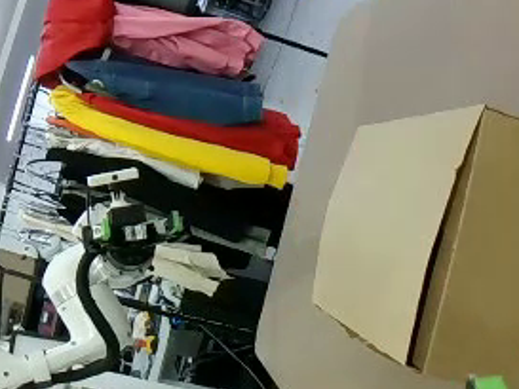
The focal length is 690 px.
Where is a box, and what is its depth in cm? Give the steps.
Location: (447, 207)
Edge pixels: (411, 364), (475, 106)
Apparent size = √((475 − 411)² + (364 − 106)²) = 266 px
Physical size ≈ 18.2 cm
Distance from the camera = focal length × physical size / apparent size = 690 × 18.2 / 266 = 47.2 cm
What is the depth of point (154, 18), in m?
2.123
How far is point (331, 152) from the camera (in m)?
1.020
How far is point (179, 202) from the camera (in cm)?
211.5
